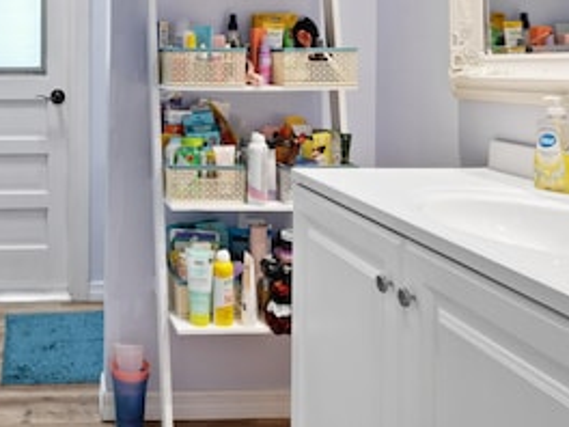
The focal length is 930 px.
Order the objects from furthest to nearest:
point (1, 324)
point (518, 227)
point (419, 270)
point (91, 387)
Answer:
point (1, 324) > point (91, 387) > point (518, 227) > point (419, 270)

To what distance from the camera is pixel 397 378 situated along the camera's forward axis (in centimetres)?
147

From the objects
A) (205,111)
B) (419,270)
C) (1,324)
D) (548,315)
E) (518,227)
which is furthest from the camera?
(1,324)

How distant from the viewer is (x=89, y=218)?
13.9 ft

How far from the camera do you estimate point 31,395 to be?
10.1 feet

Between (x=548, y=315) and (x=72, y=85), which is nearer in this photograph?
(x=548, y=315)

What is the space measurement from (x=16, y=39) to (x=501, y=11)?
2736mm

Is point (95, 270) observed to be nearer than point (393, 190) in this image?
No

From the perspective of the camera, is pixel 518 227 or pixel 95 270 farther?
pixel 95 270

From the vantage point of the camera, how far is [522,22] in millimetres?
2000

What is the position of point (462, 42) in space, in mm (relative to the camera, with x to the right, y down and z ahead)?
(424, -410, 2208)

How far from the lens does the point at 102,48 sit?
160 inches

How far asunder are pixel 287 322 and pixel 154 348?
53cm

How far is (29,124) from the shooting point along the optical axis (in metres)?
4.21

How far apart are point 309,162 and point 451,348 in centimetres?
136

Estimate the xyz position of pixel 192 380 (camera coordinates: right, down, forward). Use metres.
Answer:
(-0.28, 0.50, 2.86)

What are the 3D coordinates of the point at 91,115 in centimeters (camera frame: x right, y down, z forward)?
(-88, -45, 417)

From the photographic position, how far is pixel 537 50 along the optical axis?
6.43 feet

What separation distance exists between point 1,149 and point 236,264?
6.53 ft

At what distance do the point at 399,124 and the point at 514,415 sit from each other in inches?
65.4

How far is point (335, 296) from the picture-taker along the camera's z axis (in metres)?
1.76

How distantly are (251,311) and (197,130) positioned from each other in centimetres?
53

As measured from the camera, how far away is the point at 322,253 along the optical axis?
6.04 feet
